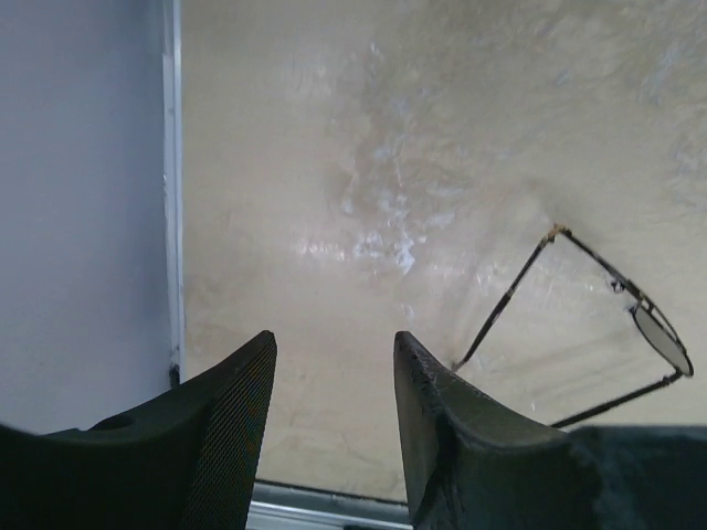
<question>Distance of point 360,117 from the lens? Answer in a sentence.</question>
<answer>The picture puts point 360,117 at a depth of 0.258 meters.</answer>
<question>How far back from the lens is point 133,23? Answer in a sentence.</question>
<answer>The distance between the camera and point 133,23 comes out to 0.234 meters.</answer>
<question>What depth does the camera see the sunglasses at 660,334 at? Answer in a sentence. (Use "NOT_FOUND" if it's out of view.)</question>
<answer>The picture puts the sunglasses at 660,334 at a depth of 0.314 meters.</answer>
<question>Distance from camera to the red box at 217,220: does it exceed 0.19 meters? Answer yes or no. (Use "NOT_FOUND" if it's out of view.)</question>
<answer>NOT_FOUND</answer>
